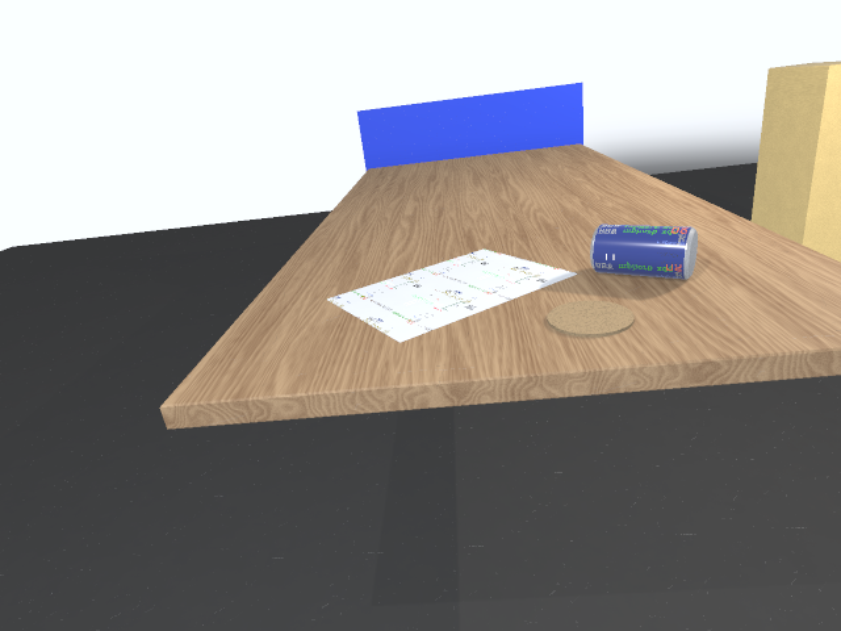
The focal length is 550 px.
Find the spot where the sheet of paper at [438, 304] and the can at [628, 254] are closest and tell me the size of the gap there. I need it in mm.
22

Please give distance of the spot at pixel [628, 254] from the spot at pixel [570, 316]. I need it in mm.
143

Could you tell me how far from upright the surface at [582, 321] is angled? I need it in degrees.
90

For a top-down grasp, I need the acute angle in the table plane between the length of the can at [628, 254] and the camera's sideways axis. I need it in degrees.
34

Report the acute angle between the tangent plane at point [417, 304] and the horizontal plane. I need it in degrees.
0

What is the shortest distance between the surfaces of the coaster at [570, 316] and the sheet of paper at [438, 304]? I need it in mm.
67

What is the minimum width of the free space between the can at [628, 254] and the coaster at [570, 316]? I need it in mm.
86

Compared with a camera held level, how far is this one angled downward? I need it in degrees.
23

